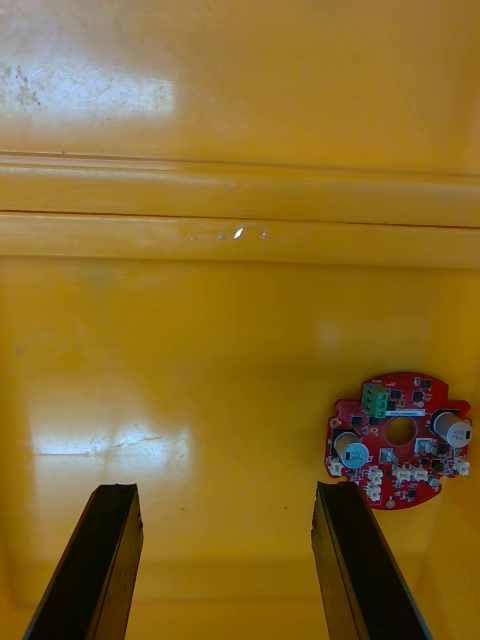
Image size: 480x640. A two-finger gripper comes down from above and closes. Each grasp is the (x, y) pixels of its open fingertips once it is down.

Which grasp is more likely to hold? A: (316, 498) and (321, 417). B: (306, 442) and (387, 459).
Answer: B

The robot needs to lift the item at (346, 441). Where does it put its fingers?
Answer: [[320, 461], [378, 430]]

